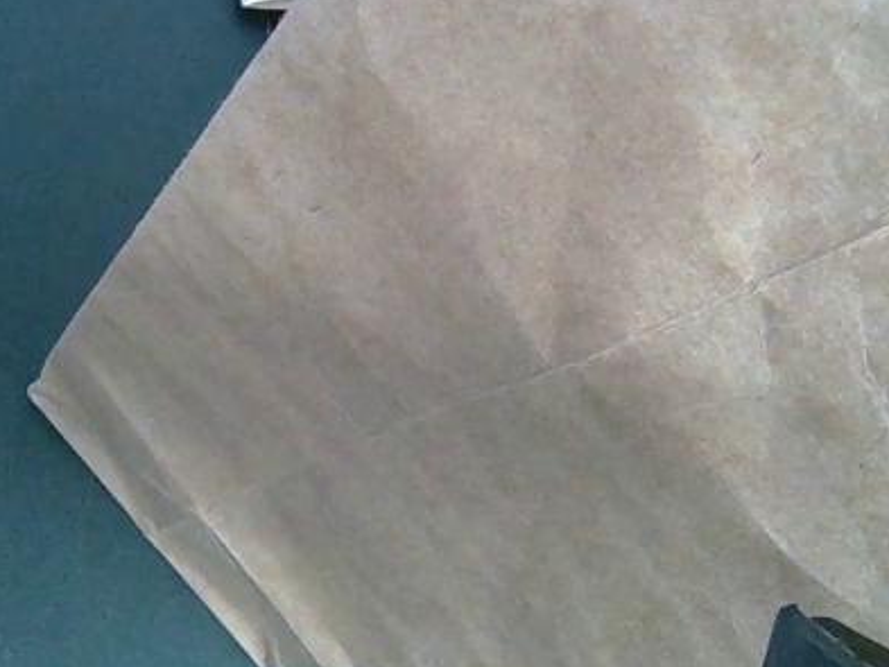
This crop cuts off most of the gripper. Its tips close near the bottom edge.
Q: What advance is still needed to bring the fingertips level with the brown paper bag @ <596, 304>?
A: Around 0.031 m.
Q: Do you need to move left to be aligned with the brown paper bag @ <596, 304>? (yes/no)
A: No.
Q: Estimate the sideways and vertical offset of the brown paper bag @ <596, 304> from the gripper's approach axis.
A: 0.029 m right / 0.029 m up.
